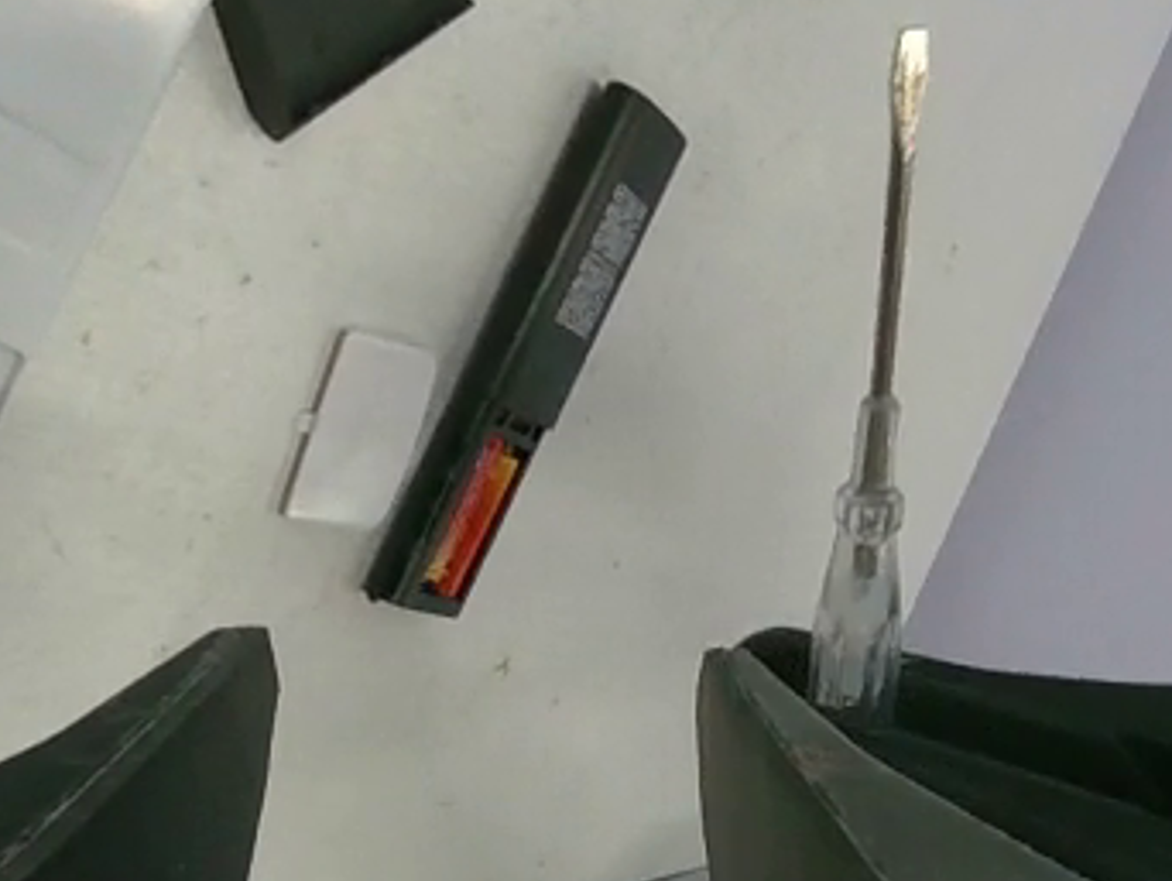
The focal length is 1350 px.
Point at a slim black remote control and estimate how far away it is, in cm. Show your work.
Pixel: (539, 330)
Opposite edges: (409, 608), (646, 102)
Size in pixels = √((646 - 409)² + (608 - 102)²) = 559 px
Physical size ≈ 14.7 cm
Depth = focal length × physical size / size in pixels = 1350 × 14.7 / 559 = 35.5 cm
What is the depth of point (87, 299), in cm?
25.7
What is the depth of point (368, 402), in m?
0.326
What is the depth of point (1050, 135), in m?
0.652
